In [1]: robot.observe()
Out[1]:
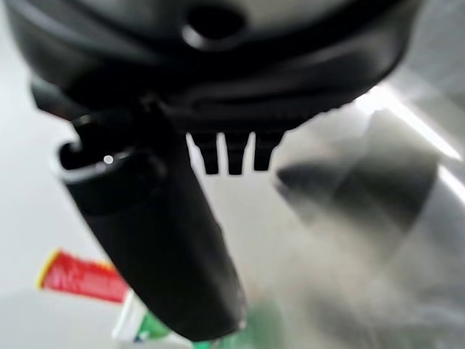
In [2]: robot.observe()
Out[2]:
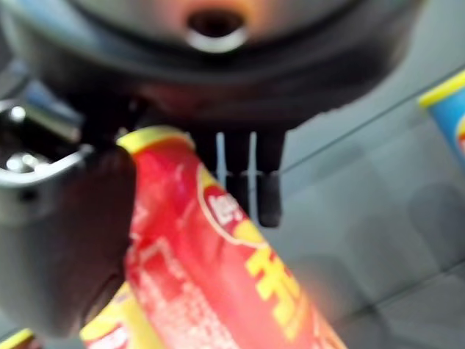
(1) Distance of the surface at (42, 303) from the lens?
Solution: about 6.7 centimetres
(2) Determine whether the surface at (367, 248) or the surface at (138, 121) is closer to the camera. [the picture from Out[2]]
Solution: the surface at (138, 121)
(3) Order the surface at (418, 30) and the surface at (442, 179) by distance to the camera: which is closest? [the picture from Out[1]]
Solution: the surface at (442, 179)
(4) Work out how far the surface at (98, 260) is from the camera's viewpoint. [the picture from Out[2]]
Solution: about 7.3 centimetres
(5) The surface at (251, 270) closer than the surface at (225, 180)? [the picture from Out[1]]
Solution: yep
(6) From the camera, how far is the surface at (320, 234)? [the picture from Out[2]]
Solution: about 30.9 centimetres
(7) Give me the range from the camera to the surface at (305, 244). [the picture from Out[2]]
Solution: about 31.1 centimetres
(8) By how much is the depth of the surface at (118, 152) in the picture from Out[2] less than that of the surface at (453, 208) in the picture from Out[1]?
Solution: 2.5 centimetres
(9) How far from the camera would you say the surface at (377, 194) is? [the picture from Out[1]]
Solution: about 11.4 centimetres
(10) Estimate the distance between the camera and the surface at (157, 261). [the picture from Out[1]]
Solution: about 7.3 centimetres
